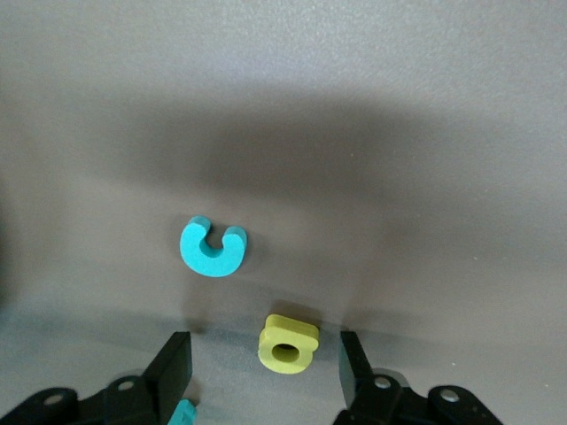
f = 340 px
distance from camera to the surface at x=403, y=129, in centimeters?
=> around 11.7 cm
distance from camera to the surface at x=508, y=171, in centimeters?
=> around 12.1 cm
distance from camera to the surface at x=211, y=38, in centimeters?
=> around 11.0 cm
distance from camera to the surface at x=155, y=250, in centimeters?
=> around 14.1 cm
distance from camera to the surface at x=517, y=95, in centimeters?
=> around 11.1 cm
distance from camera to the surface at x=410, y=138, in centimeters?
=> around 11.8 cm
